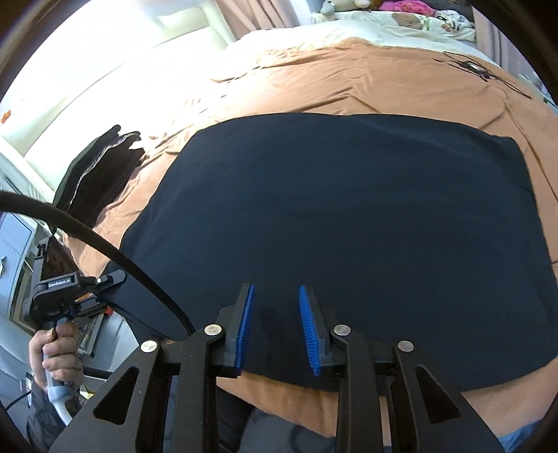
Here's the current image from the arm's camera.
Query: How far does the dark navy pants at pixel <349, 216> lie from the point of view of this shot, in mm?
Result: 152 mm
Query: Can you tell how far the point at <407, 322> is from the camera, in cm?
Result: 10.9 cm
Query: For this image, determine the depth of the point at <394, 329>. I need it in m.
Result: 0.109 m
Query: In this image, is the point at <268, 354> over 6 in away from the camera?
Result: no
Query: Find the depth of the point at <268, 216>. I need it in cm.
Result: 17.9 cm
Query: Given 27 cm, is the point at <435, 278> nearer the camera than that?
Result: yes
